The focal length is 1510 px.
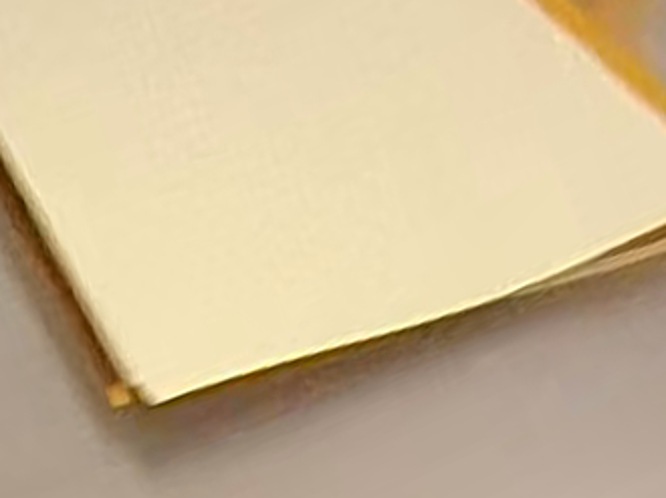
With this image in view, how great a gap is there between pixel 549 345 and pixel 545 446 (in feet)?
0.140

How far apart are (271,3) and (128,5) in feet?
0.183

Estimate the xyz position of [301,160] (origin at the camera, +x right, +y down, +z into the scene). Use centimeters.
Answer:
(-1.1, -3.2, 53.5)

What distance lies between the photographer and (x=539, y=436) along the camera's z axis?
55.4 centimetres

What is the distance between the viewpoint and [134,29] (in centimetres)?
55.8

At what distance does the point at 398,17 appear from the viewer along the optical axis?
0.576 m

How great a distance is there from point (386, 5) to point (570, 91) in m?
0.082

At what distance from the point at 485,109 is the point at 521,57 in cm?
3.0

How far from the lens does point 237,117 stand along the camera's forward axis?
54.2 cm

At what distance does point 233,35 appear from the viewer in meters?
0.569

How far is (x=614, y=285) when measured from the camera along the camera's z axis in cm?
52.8

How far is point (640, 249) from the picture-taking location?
1.698 ft

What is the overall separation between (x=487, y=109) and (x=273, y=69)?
0.081 metres

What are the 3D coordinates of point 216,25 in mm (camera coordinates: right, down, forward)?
(-44, -85, 570)

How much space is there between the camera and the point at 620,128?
0.532 m

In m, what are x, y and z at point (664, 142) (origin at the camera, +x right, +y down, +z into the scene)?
(0.115, -0.037, 0.525)

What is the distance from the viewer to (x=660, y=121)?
1.742 feet

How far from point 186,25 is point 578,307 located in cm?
18.0
